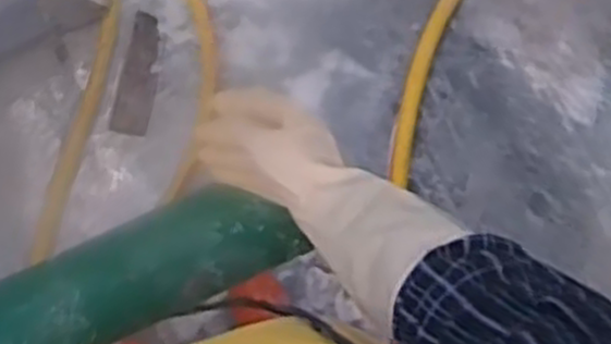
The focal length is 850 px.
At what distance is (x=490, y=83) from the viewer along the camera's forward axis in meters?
1.391

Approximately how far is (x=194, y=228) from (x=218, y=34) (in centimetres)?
74.8

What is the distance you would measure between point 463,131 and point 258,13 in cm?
36.9

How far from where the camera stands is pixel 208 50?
139.5cm

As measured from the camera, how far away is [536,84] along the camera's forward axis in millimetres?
1431

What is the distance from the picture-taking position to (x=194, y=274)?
2.292ft

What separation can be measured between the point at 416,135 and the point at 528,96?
19.2cm

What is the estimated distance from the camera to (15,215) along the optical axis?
51.87 inches

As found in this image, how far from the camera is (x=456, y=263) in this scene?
0.474 metres

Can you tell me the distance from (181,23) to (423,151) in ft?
1.407

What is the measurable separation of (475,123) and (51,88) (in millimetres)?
663

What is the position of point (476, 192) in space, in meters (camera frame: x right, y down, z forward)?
(0.247, 0.026, 1.349)

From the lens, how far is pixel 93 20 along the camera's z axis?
126.9 centimetres

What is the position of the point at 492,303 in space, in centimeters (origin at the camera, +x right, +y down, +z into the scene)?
(8.7, 6.1, 44.2)

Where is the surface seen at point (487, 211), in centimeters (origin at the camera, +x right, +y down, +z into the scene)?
(26.1, 5.4, 134.4)

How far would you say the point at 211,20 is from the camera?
4.494 feet

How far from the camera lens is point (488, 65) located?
1.394 meters

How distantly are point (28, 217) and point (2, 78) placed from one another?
22.7 cm
